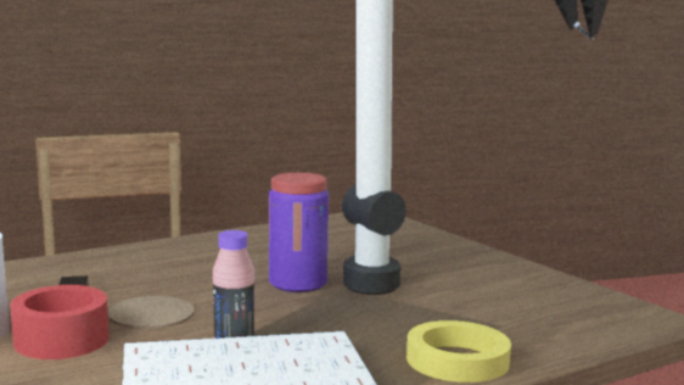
The range from the camera to the spot at x=411, y=363 is 912 millimeters.
Measured from the camera, the coaster seen at x=151, y=312 is 1030 millimeters away.
Relative to the camera, the spot at x=281, y=227 sits at a depth of 1107 millimeters.
For the spot at x=493, y=330 versus the spot at x=287, y=296, closer to the camera is the spot at x=493, y=330.
In this image, the depth of the spot at x=43, y=358 is roughly 897 millimeters.
From the lens, the spot at x=59, y=333 is about 892 millimeters away.
In camera coordinates, the spot at x=478, y=339 has a depth of 956 millimeters.
